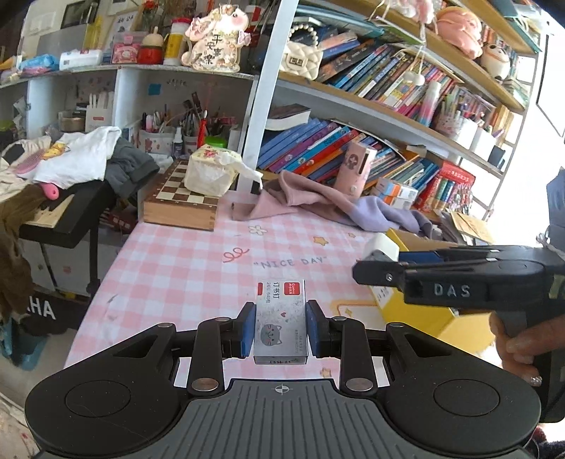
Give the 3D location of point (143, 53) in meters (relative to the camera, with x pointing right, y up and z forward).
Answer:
(-0.370, 0.506, 0.488)

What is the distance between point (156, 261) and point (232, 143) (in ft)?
1.394

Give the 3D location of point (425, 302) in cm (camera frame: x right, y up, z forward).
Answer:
(7.5, -3.0, 12.2)

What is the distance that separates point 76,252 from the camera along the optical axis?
2.658ft

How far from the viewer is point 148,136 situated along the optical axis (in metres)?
0.698

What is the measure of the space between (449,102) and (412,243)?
565mm

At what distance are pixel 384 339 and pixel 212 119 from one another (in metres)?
0.841

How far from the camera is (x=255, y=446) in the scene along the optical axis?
0.134 ft

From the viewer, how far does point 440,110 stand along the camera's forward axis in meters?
0.684

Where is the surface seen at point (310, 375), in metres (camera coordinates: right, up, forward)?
(0.034, -0.165, 0.302)

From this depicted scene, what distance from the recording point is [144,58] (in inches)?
19.67

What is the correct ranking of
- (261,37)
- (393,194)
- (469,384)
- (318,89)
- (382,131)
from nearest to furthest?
(469,384) < (261,37) < (318,89) < (393,194) < (382,131)

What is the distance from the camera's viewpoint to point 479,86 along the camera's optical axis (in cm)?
64.3

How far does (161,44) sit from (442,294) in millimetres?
785

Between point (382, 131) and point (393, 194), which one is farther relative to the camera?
point (382, 131)

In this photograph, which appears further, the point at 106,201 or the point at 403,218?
the point at 403,218

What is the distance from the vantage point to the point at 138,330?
0.286 meters

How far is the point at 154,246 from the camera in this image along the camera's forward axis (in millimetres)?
425

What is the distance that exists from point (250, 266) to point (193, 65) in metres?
0.476

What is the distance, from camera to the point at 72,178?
1.412 feet

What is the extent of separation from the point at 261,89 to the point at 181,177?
0.283 meters

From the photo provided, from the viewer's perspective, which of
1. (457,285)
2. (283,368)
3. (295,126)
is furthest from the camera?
(295,126)

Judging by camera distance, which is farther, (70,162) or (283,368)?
(70,162)
